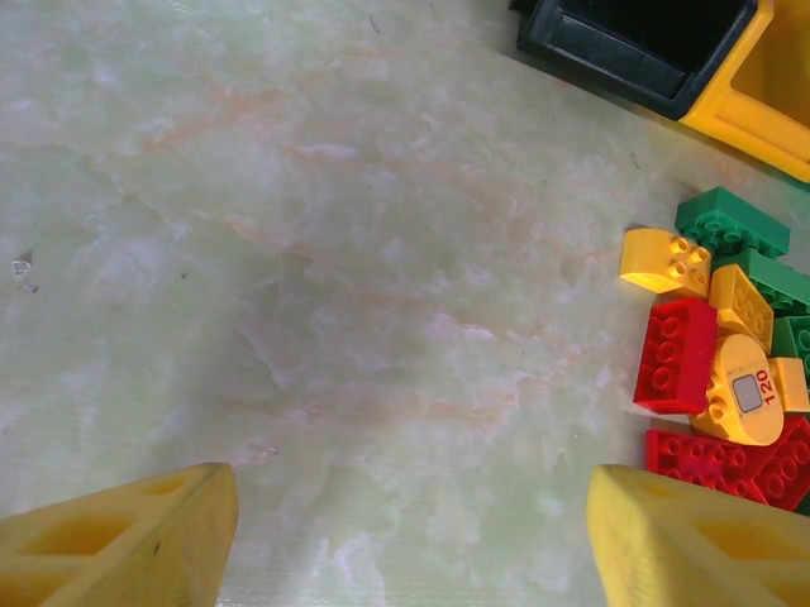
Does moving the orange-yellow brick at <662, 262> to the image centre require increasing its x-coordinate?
No.
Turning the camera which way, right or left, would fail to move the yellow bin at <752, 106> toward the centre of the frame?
Left.
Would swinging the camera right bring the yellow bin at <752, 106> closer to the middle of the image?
Yes.
